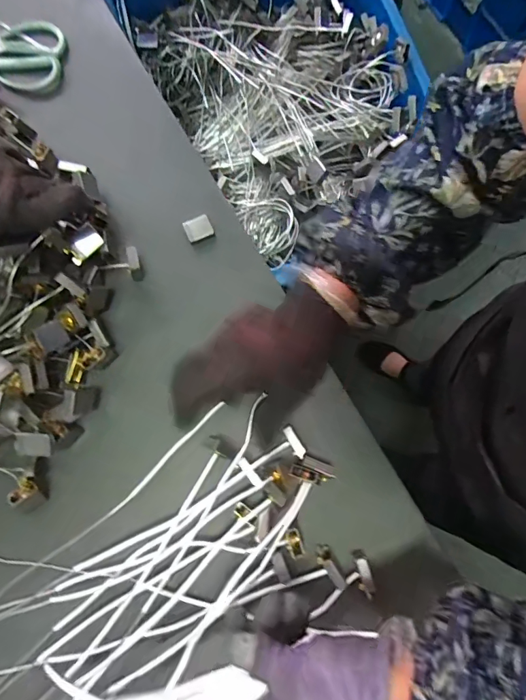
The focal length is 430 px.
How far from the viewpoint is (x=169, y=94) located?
2.349 feet

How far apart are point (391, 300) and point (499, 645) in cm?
26.7

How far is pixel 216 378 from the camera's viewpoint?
342 mm

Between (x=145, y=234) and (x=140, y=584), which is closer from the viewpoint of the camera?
(x=140, y=584)

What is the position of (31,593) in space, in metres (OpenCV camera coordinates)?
(-0.235, 0.248, 0.438)

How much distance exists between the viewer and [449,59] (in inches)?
48.96

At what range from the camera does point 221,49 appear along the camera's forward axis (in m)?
0.649

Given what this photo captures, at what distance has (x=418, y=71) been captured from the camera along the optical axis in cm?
61.1

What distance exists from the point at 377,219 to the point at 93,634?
48.4cm

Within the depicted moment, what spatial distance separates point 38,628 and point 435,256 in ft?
1.719

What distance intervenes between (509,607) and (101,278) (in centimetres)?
50.8

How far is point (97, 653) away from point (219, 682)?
184mm

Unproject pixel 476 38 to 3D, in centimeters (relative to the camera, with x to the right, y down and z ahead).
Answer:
(57.0, -83.3, 114.7)

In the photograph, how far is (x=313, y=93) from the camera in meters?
0.655

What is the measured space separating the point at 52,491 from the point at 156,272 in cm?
26.9

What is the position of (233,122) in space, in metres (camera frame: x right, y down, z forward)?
(-0.046, -0.361, 0.679)

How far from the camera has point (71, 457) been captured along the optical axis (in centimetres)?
47.5

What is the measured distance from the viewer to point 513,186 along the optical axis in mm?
312

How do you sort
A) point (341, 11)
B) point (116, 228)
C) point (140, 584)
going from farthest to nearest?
point (341, 11) > point (116, 228) > point (140, 584)

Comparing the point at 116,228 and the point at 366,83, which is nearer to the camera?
the point at 116,228

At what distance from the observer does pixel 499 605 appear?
36.9cm

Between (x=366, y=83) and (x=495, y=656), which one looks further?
(x=366, y=83)

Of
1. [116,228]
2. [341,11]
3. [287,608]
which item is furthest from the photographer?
[341,11]
